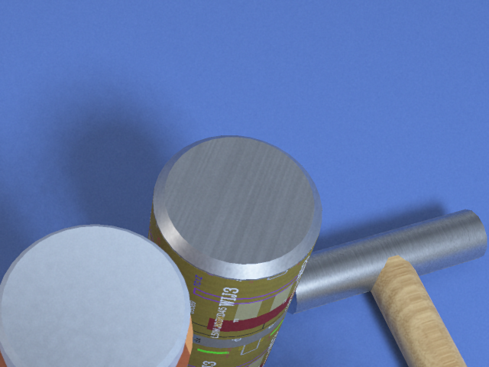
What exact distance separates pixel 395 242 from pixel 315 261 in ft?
0.145

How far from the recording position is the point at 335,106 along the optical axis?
0.553 metres

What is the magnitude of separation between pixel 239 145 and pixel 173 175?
0.031m

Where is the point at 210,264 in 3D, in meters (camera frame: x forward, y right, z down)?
(0.343, -0.012, 0.029)

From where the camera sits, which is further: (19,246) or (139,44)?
(139,44)

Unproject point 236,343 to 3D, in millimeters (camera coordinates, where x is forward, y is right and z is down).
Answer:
(391, -3, 67)

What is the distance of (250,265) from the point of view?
0.343 metres

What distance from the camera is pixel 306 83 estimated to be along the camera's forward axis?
0.560m

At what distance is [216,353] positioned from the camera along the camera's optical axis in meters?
0.397

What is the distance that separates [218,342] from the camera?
1.275 feet

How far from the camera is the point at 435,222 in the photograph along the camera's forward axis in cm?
48.7

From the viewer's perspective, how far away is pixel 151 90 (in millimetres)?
539

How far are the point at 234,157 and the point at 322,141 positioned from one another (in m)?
0.176

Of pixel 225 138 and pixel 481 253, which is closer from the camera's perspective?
pixel 225 138

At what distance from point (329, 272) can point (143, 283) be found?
0.582 feet

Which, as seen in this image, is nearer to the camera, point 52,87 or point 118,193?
point 118,193

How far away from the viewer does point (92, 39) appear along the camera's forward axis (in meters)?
0.554
